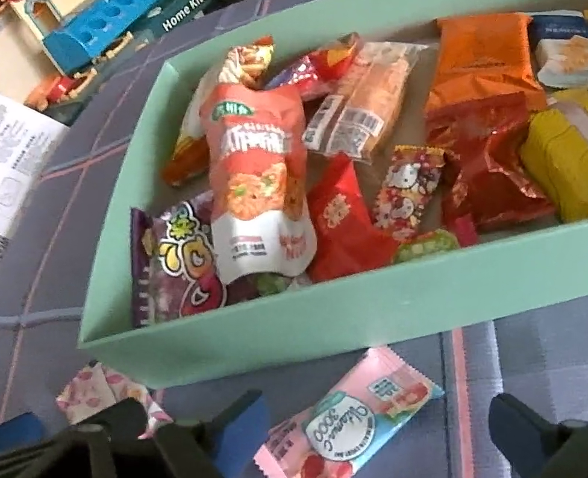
Depth of the pink strawberry candy packet seen at (x=349, y=429) from the viewer? Use mm.

160

How much is the distance from the pink strawberry candy packet seen at (x=349, y=429) to the spot at (x=331, y=311)? Use mm.

46

which is nearer, the spot at (x=120, y=289) or the spot at (x=205, y=53)

spot at (x=120, y=289)

Say the depth of the spot at (x=256, y=40). Use mm.

316

Guess how far the spot at (x=459, y=273) is from the lens. Use mm.

145

Is the spot at (x=129, y=267) nearer than 400 millimetres to the camera or not? Return a boolean.

True

What distance separates the spot at (x=256, y=40) from the spot at (x=129, y=267)? Use mm.

191

